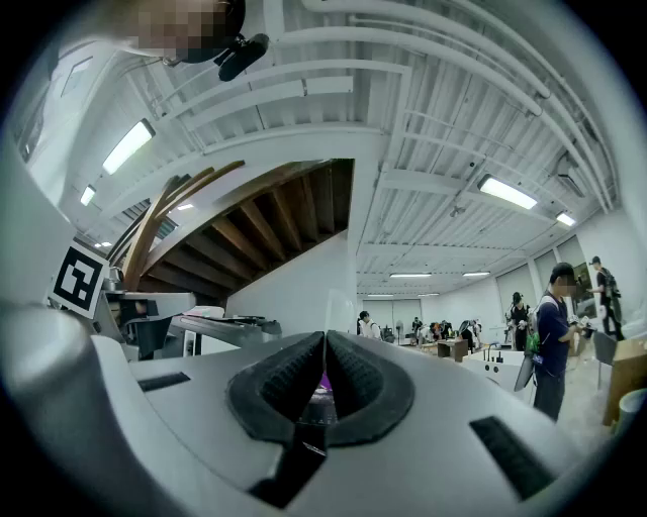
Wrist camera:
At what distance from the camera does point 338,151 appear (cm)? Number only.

108

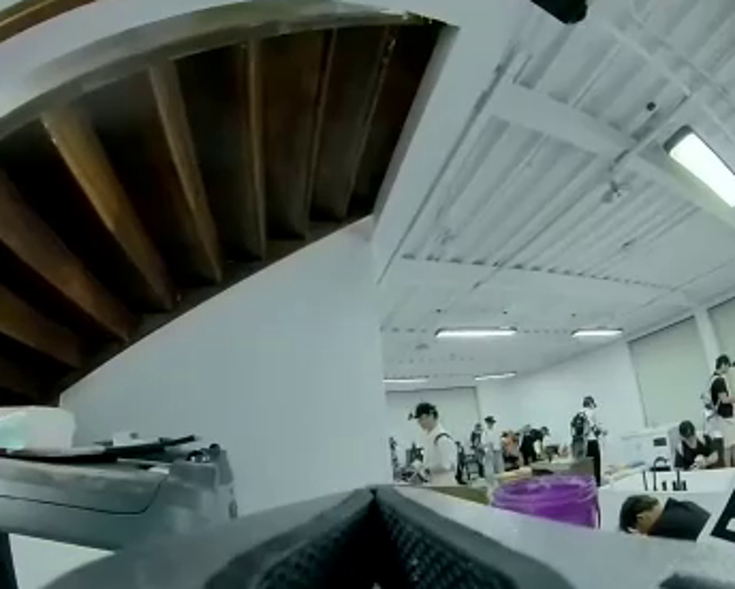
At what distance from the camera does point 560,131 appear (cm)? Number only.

145

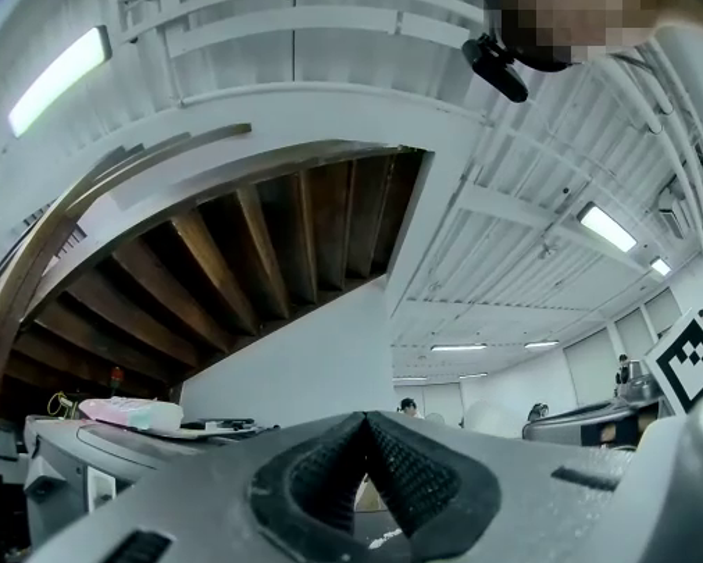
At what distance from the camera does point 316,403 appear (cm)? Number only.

148

